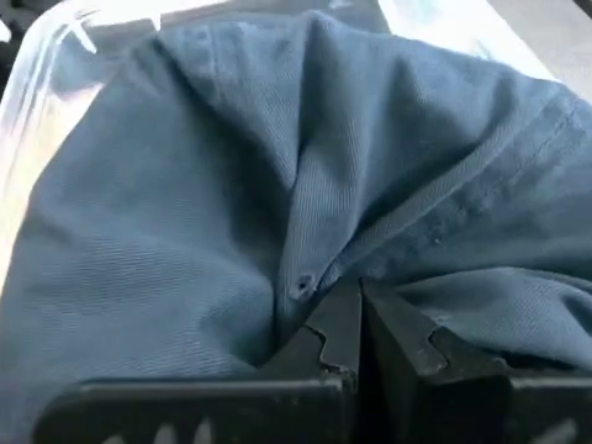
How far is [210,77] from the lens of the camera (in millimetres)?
135

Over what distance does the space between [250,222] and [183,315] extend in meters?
0.039

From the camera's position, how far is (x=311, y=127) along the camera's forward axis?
132 millimetres

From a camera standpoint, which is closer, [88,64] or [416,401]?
[416,401]

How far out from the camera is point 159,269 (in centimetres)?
12.1

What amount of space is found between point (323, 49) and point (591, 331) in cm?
12.7

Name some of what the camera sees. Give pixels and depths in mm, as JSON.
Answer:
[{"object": "top blue cap", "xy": [299, 267], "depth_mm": 120}]

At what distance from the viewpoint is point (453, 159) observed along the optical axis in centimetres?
13.2

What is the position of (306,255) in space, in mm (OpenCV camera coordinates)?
(3, 10, 120)

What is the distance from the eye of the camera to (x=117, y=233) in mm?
125

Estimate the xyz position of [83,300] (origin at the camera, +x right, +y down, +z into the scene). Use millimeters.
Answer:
(-60, 22, 117)

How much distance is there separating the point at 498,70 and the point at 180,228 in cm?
12.9

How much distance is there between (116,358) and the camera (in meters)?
0.108

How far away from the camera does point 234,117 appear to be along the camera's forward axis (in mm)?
132

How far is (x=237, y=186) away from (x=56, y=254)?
5.7cm

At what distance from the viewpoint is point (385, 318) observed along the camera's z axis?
0.076 metres

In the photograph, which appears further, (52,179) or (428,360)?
(52,179)

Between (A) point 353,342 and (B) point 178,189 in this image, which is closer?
(A) point 353,342
